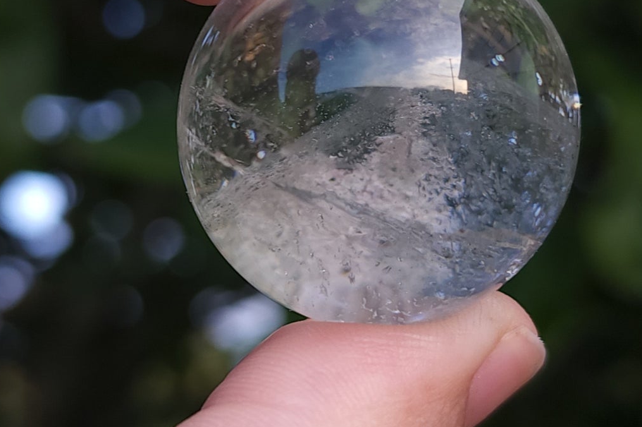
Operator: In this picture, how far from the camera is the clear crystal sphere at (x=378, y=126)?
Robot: 4.3in or so.
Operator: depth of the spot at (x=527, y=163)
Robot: The depth is 4.4in.
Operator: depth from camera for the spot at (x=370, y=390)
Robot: 4.4in or so.
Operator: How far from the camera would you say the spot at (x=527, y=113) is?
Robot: It's 4.4in away.
